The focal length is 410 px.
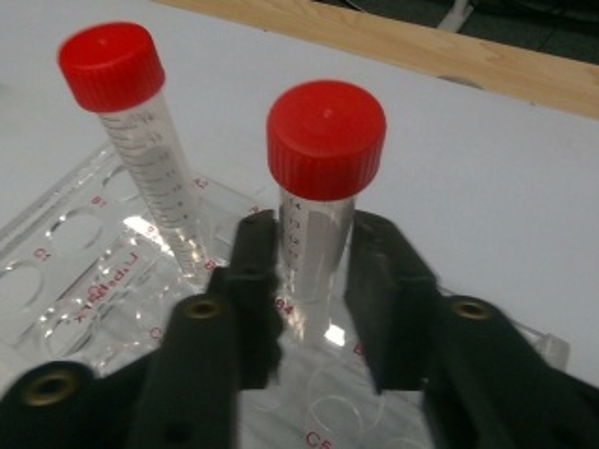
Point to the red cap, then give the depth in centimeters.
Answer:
(326, 128), 5.6 centimeters

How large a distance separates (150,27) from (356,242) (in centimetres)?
32.6

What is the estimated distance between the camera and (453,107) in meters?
0.267

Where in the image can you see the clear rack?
[17, 281]

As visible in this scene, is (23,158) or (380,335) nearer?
(380,335)

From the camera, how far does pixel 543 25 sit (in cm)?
148.2

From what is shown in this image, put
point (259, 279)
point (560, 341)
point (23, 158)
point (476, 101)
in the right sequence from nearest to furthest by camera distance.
1. point (259, 279)
2. point (560, 341)
3. point (23, 158)
4. point (476, 101)

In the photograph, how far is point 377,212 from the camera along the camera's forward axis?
0.218 m

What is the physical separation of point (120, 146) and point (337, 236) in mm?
60

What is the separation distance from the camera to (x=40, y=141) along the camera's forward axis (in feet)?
0.826

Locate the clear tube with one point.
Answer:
(317, 253)

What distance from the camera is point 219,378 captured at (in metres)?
0.054

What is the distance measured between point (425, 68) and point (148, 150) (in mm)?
284

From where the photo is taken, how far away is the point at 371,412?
0.523 feet

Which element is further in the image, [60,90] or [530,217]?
[60,90]

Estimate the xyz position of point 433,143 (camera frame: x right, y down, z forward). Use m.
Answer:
(0.079, -0.049, 0.248)

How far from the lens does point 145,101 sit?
0.089 m

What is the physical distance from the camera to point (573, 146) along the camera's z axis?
0.804 ft

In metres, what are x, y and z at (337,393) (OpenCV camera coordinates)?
(0.015, 0.067, 0.163)

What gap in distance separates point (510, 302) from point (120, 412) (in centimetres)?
17.7
